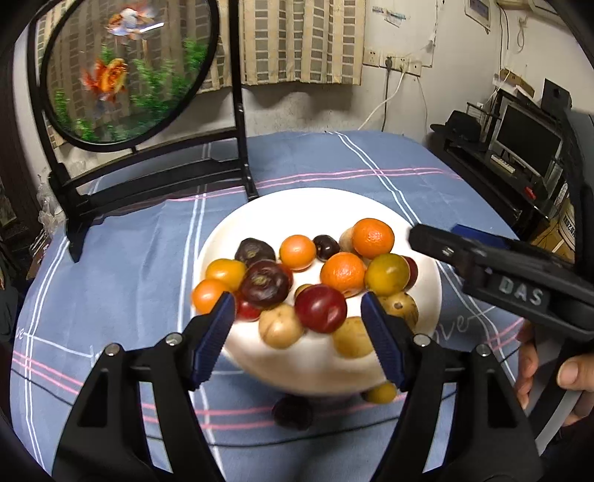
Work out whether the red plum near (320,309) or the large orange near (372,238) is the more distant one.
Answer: The large orange is further away.
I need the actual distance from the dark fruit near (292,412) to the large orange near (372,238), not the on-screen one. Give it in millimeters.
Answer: ~165 mm
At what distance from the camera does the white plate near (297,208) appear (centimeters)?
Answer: Maybe 30 cm.
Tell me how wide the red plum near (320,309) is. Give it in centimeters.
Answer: I'd put it at 4 cm.
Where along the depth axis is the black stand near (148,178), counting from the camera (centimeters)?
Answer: Its depth is about 30 cm.
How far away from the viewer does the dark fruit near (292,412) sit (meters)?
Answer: I'd estimate 0.13 m.
